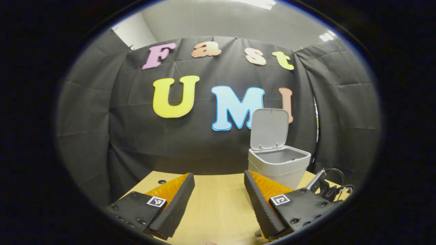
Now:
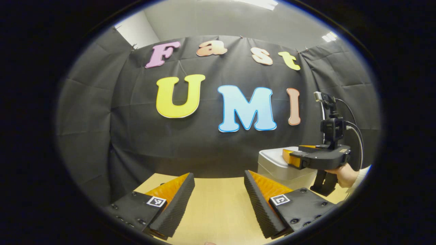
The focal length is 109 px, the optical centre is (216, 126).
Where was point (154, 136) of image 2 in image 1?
[151, 135]
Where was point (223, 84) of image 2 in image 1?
[216, 85]
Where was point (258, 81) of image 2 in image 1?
[251, 81]
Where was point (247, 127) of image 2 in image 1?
[239, 126]
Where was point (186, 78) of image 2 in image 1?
[181, 79]
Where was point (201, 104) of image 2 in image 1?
[195, 104]
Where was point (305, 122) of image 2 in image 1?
[298, 121]
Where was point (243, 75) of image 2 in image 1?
[236, 76]
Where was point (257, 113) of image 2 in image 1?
[249, 112]
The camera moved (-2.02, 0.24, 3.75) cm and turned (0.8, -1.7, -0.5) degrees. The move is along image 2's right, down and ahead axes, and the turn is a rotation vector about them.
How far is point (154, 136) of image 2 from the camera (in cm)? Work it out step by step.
In image 1: (151, 135)
Lens distortion: too large to triangulate
Depth by eye ~ 65.5 cm
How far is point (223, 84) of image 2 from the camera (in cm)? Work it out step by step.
In image 1: (216, 85)
Lens distortion: too large to triangulate
Depth by eye ~ 71.1 cm
